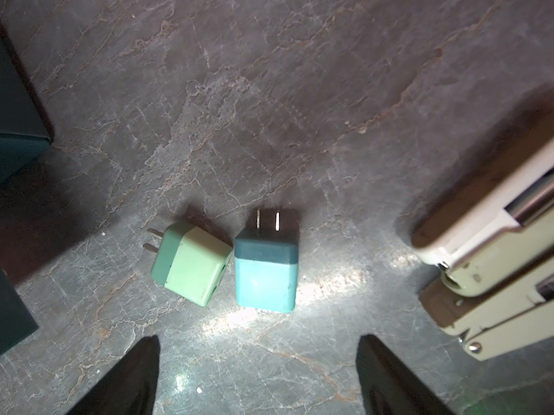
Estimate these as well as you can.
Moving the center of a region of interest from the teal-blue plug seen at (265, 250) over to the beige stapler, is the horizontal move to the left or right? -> Right.
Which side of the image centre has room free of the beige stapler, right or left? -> Left.
